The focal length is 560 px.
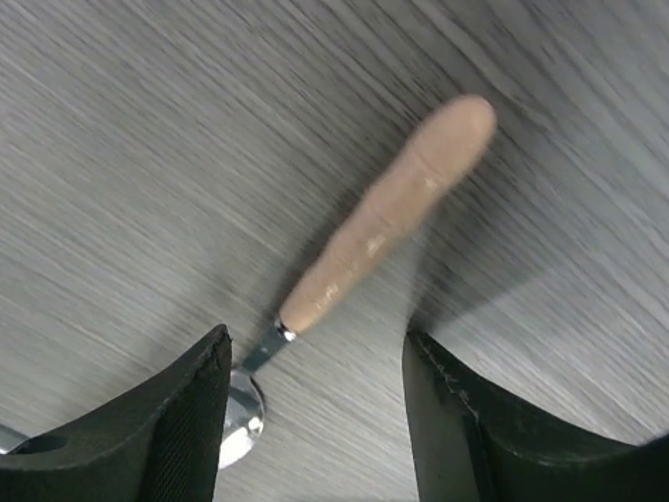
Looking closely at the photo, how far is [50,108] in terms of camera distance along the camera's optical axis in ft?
0.40

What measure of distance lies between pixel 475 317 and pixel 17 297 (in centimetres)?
14.2

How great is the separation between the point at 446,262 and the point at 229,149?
0.06 metres

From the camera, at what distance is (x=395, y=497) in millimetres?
221

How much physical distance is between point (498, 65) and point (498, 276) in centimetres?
5.1

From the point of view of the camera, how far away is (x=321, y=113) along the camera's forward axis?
0.355 feet

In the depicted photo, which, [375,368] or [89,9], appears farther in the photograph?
[375,368]

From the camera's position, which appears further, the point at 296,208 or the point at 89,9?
the point at 296,208

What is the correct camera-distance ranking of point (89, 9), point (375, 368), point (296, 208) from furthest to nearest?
point (375, 368) > point (296, 208) > point (89, 9)

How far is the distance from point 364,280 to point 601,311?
5.6 cm

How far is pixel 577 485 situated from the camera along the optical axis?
47mm

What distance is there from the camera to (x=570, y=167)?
0.346ft

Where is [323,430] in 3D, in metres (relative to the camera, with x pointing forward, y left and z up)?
(0.195, 0.004, -0.064)

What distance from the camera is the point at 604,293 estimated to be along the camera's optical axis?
0.12 meters

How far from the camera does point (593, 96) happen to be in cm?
9.5

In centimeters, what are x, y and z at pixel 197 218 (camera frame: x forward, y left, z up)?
(13.5, 3.3, 0.8)

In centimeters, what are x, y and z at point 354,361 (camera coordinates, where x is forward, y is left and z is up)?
(16.2, -0.6, -3.2)

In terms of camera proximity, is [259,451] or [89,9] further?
[259,451]

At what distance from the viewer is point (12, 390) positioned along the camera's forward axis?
0.23 meters

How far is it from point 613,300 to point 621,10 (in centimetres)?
6.6

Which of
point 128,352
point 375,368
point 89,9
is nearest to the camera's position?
point 89,9

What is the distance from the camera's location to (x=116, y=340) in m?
0.18

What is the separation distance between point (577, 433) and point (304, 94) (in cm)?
7.4
